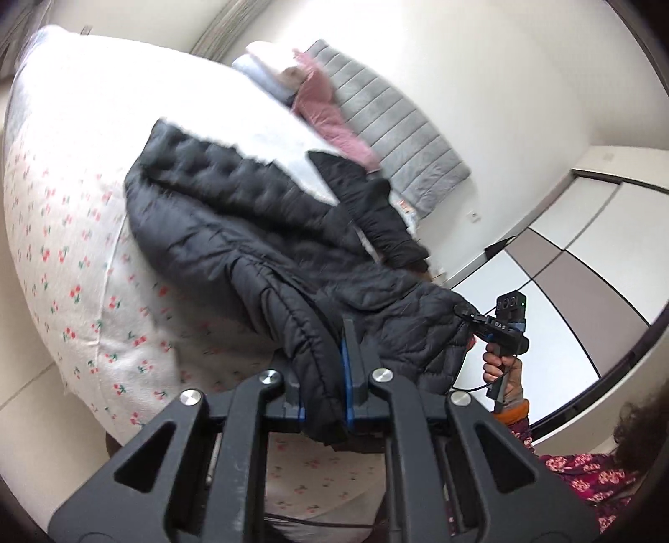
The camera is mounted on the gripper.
Of the surface at 179,175 and the surface at 411,159, the lower depth value goes to the surface at 179,175.
The distance between the lens and the surface at 501,245 is 6 ft.
Between the surface at 501,201 and the surface at 213,208, the one lying at greater depth is the surface at 501,201.
